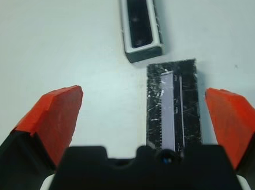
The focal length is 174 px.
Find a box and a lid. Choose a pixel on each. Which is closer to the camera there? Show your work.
Box: at (139, 20), depth ≈ 21.9 cm
Lid: at (172, 104), depth ≈ 18.1 cm
Depths: 18.1 < 21.9
Closer to the camera: lid
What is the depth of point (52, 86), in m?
0.27
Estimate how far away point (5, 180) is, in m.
0.06
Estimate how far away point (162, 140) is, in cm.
17.4
